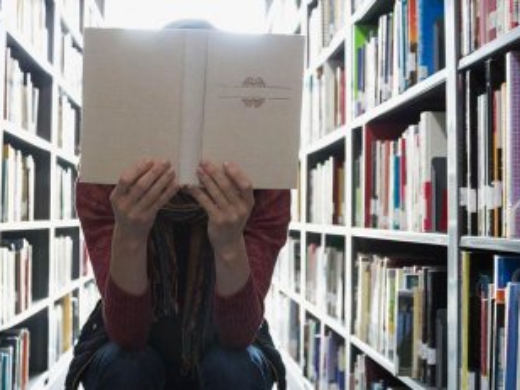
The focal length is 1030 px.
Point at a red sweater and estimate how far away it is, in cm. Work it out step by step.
Location: (225, 309)
Opposite edges: (93, 270), (272, 270)
Apparent span = 272 − 93 = 179 px
Real span ≈ 34.3 cm
Distance = focal length × real span ÷ apparent span = 1030 × 34.3 ÷ 179 = 197.4 cm
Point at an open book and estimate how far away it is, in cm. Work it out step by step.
Location: (191, 102)
Opposite edges: (83, 98), (299, 107)
Apparent span = √((299 − 83)² + (107 − 98)²) = 216 px
Real span ≈ 37.2 cm
Distance = focal length × real span ÷ apparent span = 1030 × 37.2 ÷ 216 = 177.4 cm
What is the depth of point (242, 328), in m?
1.919
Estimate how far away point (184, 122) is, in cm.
176.8
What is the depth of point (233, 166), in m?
1.784
